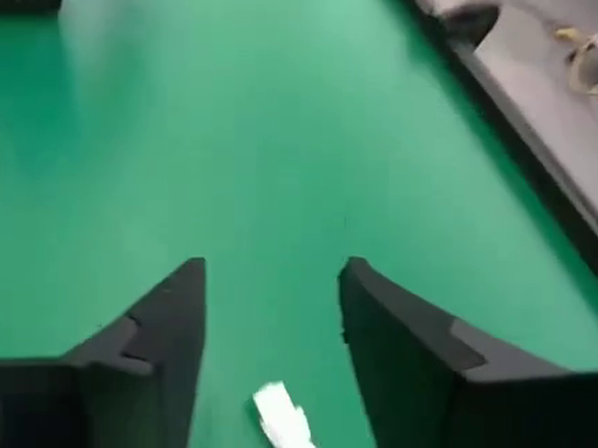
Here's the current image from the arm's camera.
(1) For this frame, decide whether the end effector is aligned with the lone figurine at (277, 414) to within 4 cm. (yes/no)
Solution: no
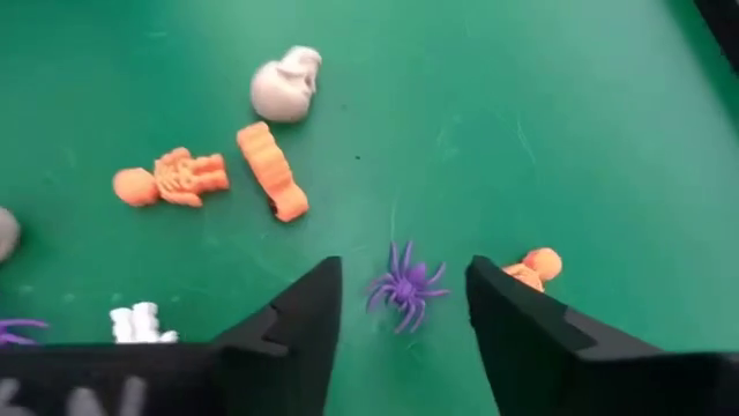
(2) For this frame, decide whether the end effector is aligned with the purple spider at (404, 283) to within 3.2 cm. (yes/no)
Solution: yes
